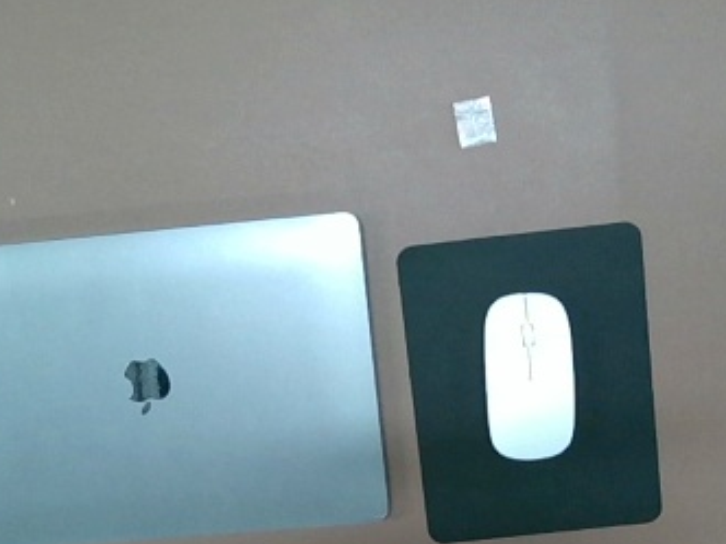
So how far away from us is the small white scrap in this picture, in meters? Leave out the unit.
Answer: 0.562
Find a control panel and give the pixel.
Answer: No control panel visible.
